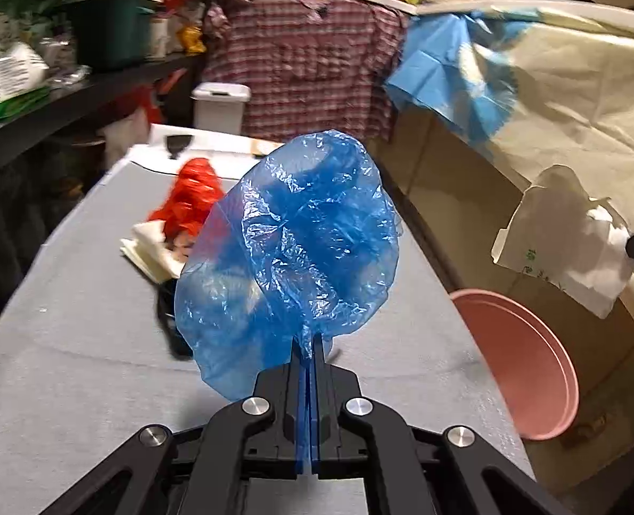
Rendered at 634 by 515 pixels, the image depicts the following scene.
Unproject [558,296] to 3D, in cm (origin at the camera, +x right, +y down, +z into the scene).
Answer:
(44.5, 7.0, 48.0)

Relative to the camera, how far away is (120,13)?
1.274 feet

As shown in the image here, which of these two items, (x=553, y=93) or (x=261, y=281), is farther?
(x=553, y=93)

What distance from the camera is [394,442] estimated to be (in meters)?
0.064

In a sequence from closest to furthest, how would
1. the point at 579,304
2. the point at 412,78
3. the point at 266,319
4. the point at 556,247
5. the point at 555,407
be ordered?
the point at 266,319 → the point at 556,247 → the point at 555,407 → the point at 579,304 → the point at 412,78

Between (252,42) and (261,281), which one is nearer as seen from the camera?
(261,281)

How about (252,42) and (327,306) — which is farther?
(252,42)

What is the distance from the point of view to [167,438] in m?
0.062

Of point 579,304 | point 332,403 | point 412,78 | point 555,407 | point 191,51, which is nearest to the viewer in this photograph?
point 332,403

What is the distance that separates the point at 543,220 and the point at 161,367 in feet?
1.036

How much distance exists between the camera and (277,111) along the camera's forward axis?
1.233 m

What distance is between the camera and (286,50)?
1.085m

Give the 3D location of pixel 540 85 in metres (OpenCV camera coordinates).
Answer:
(0.433, -0.330, 0.456)

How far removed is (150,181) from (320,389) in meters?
0.454

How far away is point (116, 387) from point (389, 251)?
20.8 centimetres

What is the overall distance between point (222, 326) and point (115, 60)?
0.615 m

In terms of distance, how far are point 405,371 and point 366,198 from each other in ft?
0.607

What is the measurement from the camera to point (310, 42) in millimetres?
1076

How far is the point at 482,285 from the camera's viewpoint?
720 mm

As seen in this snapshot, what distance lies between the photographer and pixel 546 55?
0.420 metres

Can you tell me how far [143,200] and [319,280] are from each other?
359 millimetres

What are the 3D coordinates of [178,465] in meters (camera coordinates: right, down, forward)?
(-0.032, 0.049, 0.061)

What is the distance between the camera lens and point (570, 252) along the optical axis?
8.23 inches
